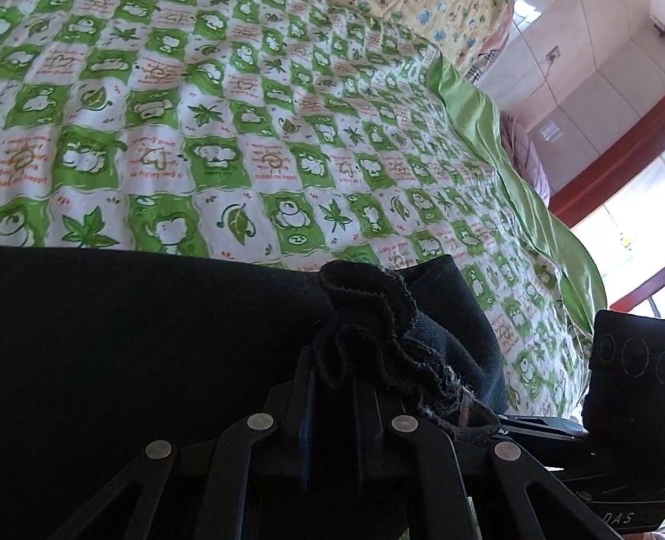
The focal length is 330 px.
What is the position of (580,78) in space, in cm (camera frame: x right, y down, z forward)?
(143.3, -110.9, 129.1)

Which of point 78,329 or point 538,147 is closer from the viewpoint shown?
point 78,329

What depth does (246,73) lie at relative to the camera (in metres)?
0.252

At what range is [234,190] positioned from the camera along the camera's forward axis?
0.598 ft

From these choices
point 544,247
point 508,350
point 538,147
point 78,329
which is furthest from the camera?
point 538,147

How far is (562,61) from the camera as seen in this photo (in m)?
1.118

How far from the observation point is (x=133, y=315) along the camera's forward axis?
3.78 inches

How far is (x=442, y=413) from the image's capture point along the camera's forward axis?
0.097m

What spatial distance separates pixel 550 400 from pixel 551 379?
28 mm

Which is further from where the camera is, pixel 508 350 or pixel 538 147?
pixel 538 147

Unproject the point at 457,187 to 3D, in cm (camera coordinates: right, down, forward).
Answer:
(15.8, -10.4, 39.2)

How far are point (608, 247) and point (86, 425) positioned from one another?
2341mm

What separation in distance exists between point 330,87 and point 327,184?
17.4 centimetres

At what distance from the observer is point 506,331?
0.271 meters

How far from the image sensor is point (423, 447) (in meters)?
0.067

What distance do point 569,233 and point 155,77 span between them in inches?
31.91

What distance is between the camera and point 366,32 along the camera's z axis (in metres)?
0.440

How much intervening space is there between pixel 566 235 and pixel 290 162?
0.679 meters

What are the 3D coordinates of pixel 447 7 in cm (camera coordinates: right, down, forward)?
(25.0, -57.4, 53.2)

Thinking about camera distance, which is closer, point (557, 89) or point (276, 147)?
point (276, 147)

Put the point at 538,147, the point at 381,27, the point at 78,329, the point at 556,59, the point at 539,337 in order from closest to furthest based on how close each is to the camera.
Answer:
the point at 78,329 < the point at 539,337 < the point at 381,27 < the point at 556,59 < the point at 538,147

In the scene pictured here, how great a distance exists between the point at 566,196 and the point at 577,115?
1.649ft

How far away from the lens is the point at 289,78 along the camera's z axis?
301 mm
